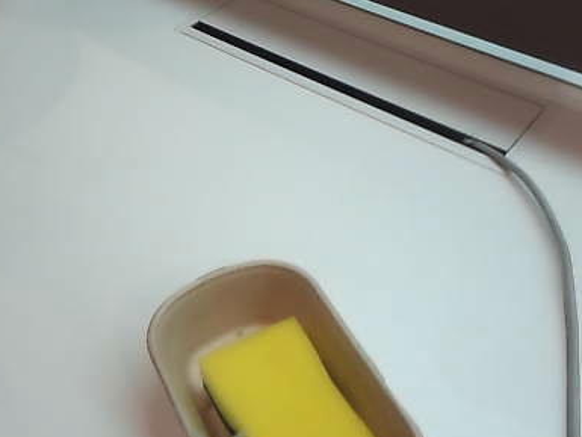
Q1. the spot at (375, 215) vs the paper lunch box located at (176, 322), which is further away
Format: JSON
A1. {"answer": "spot at (375, 215)"}

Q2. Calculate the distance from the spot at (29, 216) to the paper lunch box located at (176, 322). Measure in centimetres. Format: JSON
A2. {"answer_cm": 20.1}

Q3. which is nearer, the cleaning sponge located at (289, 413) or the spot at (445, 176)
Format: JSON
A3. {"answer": "cleaning sponge located at (289, 413)"}

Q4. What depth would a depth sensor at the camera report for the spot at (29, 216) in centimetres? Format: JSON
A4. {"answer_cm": 56.6}

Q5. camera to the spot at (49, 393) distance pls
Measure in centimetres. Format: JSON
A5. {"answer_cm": 45.3}

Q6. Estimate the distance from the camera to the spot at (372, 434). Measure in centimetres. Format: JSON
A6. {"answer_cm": 39.7}

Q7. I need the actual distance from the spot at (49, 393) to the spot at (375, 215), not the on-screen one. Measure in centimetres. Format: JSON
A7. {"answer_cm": 27.2}

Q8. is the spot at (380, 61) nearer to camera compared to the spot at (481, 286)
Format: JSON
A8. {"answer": false}

